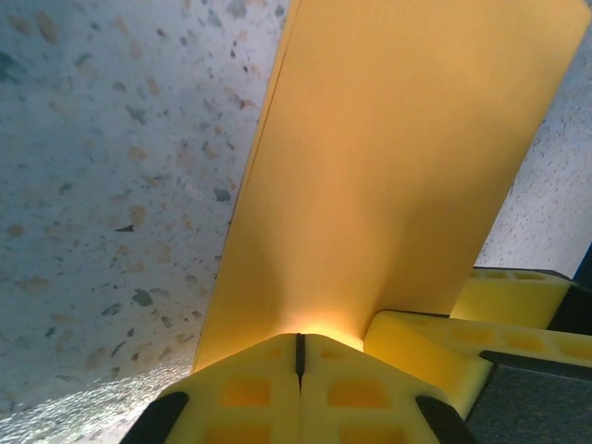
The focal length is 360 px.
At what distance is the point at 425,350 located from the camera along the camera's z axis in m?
0.093

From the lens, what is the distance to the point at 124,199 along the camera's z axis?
6.3 cm

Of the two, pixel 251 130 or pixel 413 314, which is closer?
pixel 251 130

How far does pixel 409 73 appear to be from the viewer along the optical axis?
0.299 feet

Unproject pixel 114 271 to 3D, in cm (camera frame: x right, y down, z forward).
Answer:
(-3.4, 0.9, 6.7)

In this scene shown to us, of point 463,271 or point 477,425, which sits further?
point 463,271

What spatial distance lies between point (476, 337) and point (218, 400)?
0.067 meters

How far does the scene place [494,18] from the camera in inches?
3.66

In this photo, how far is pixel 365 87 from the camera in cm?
8.7

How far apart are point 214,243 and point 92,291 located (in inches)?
0.99

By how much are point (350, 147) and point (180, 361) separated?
0.067 meters

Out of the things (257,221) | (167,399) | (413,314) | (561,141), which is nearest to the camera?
(167,399)

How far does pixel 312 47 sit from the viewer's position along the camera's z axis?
0.076m

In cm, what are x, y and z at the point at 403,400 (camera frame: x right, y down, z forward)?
(1.8, 3.0, 6.0)

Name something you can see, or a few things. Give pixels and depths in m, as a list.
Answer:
- speckled table [111, 185]: 0.061 m

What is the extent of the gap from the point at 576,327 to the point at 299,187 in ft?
0.399

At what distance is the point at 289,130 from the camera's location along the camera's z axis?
0.263 ft

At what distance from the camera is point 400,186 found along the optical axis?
104 mm
